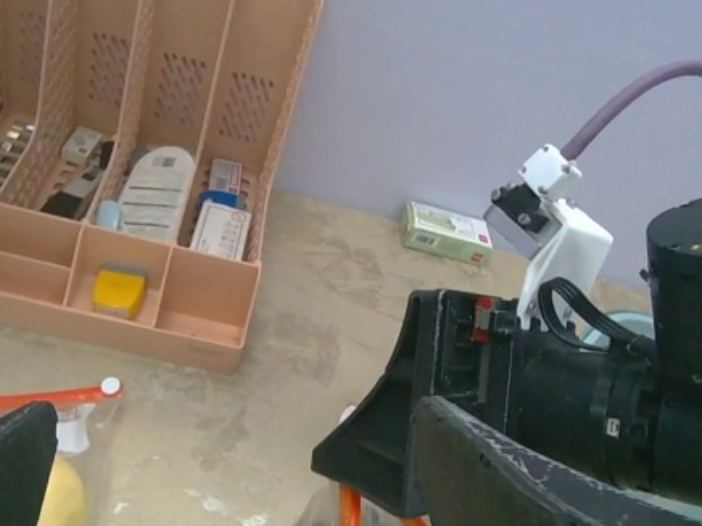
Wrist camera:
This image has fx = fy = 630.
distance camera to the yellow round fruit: 0.41 metres
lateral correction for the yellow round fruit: left
